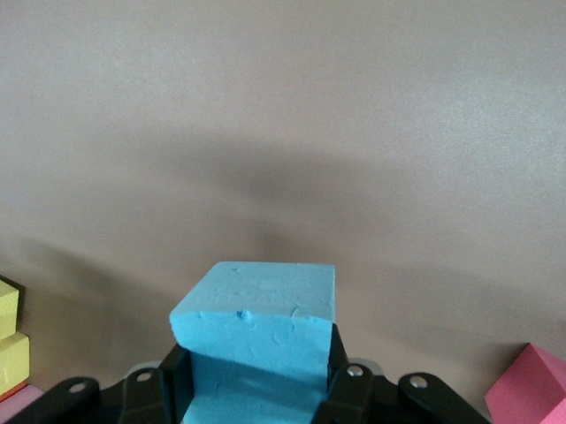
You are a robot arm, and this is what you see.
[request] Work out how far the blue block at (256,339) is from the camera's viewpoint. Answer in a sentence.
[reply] The blue block at (256,339) sits about 120 millimetres away.
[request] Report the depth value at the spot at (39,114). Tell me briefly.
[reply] Looks like 347 millimetres.
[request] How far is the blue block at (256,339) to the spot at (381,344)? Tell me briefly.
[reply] Around 207 millimetres.
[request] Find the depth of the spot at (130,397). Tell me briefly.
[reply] Roughly 101 millimetres.
